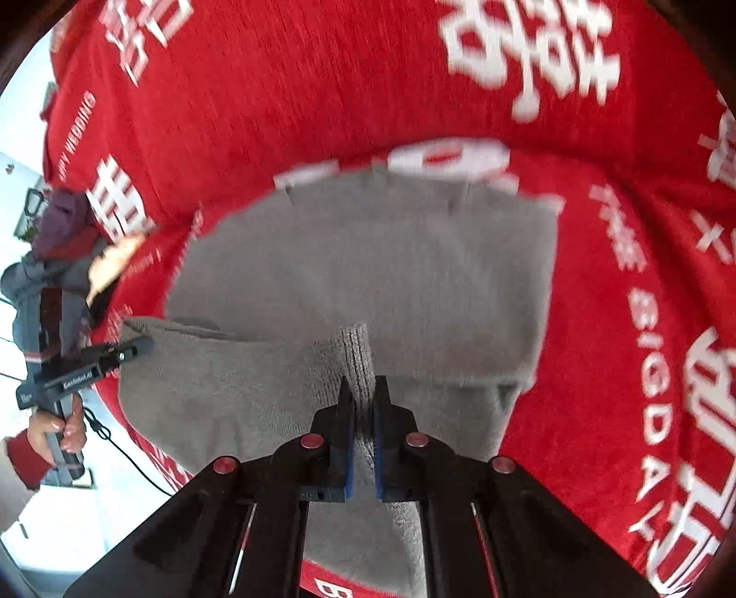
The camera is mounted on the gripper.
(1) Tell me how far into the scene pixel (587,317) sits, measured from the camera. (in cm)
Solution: Approximately 17.5 centimetres.
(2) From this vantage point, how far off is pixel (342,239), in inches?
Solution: About 11.0 inches.
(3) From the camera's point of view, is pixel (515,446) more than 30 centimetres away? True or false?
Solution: False.
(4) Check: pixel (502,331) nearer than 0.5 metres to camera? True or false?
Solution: True.
